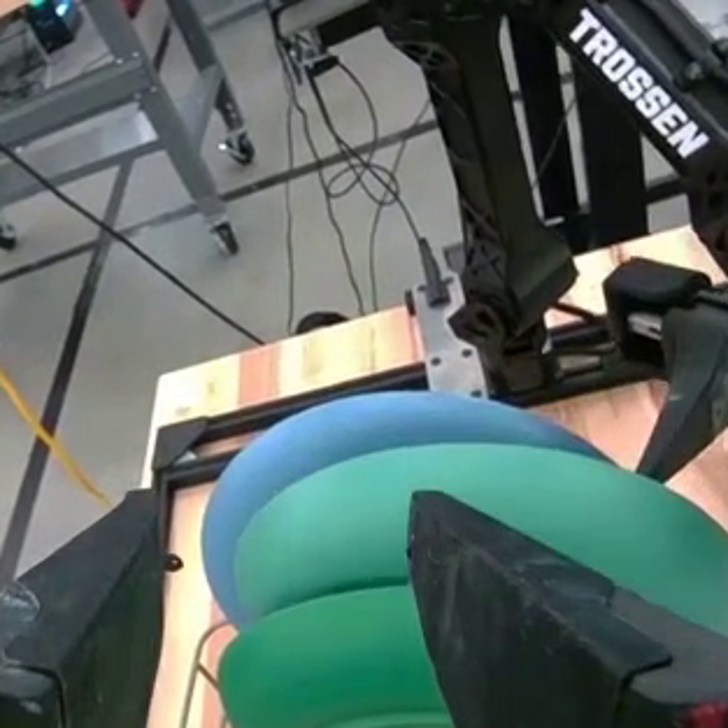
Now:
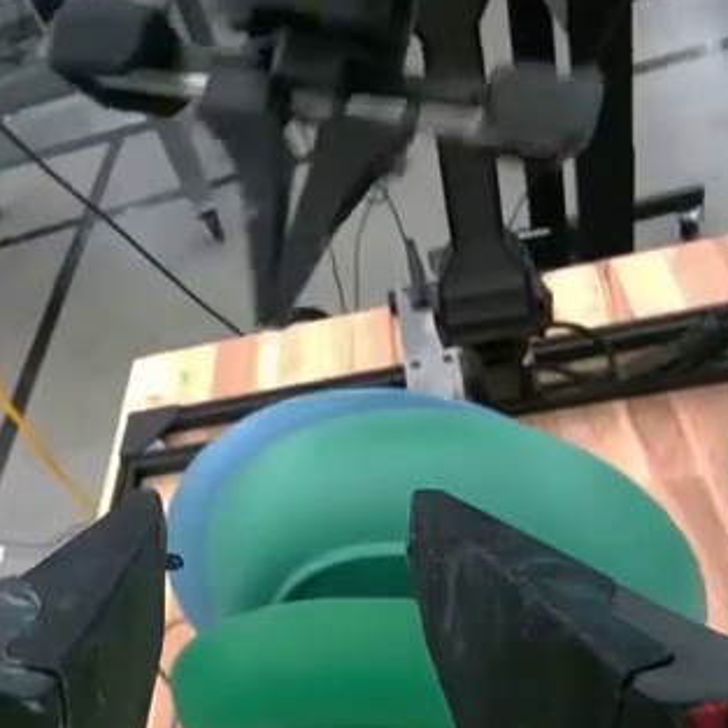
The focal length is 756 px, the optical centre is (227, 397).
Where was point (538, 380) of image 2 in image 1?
[559, 367]
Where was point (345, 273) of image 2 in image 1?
[361, 275]
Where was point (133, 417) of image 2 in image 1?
[163, 431]
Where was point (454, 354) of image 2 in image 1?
[473, 348]
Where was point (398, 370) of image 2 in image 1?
[419, 368]
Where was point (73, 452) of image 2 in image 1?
[106, 470]
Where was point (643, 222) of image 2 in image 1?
[654, 204]
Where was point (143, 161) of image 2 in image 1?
[154, 181]
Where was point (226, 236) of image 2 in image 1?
[241, 247]
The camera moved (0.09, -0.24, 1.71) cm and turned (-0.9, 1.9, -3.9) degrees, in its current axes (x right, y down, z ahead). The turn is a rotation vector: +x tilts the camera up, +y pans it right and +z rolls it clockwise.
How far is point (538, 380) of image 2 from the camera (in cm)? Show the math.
In image 1: (559, 367)
Lens distortion: small
With the camera's turn undone = (559, 367) rotated by (0.9, -1.9, 3.9) degrees = (531, 377)
Disparity in x = 531 − 538 = -7 px, too small to triangulate
Depth ≈ 67.0 cm
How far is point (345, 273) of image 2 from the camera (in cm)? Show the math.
In image 1: (361, 275)
Lens distortion: small
With the camera's turn undone = (361, 275) rotated by (0.9, -1.9, 3.9) degrees = (344, 272)
Disparity in x = 344 − 345 = -1 px, too small to triangulate
Depth ≈ 217.5 cm
